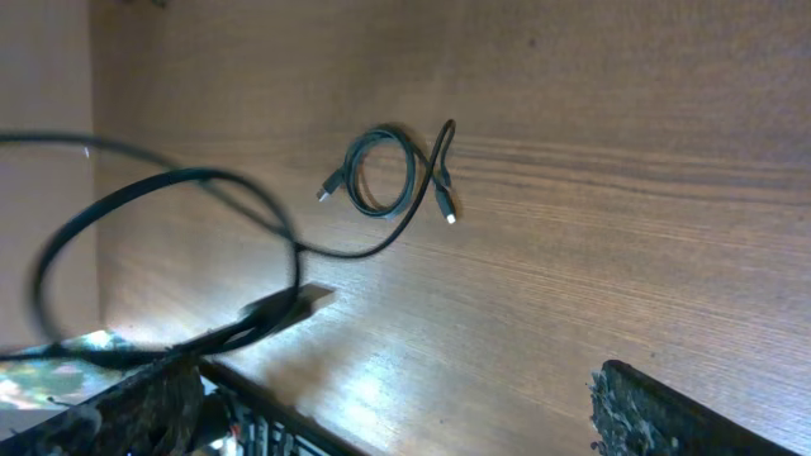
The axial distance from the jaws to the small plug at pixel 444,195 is 0.277 meters.
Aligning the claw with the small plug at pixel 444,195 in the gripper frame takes 0.036 meters right and 0.056 meters down.
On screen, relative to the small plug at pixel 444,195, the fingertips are lower.
